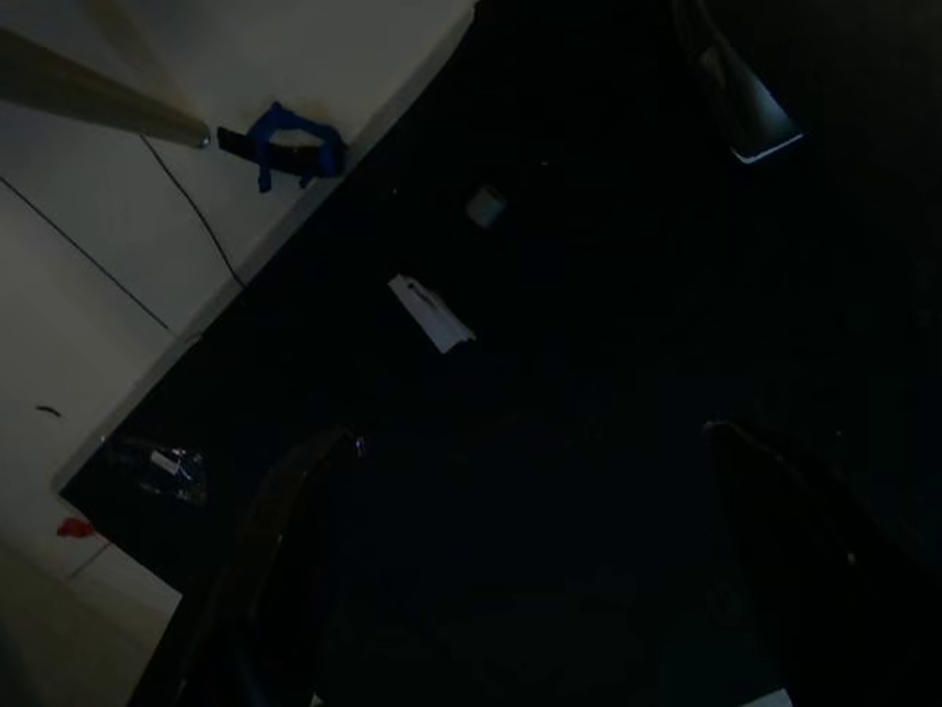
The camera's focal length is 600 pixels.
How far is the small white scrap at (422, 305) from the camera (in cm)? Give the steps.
True size ≈ 7.3 cm
Opposite edges: (396, 277), (457, 343)
Apparent size = √((457 - 396)² + (343 - 277)²) = 90 px
Depth = focal length × true size / apparent size = 600 × 7.3 / 90 = 48.7 cm
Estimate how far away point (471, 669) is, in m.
0.656
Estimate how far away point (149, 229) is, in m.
0.507
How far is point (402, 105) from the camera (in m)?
0.436
